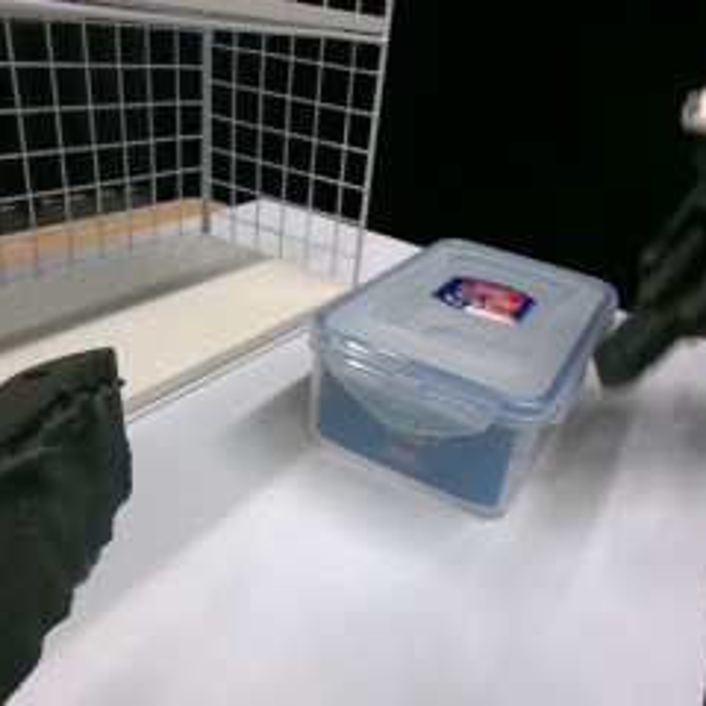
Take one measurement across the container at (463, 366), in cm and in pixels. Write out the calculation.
True size ≈ 12.3 cm
Opposite edges: (337, 300), (563, 413)
Apparent size = √((563 − 337)² + (413 − 300)²) = 253 px
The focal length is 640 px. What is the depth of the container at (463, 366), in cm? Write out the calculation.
Depth = focal length × true size ÷ apparent size = 640 × 12.3 ÷ 253 = 31.1 cm
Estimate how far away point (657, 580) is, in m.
0.279
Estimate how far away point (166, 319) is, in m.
0.401
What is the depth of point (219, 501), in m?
0.285
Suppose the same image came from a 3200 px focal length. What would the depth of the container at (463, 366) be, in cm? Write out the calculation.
Depth = focal length × true size ÷ apparent size = 3200 × 12.3 ÷ 253 = 155.6 cm
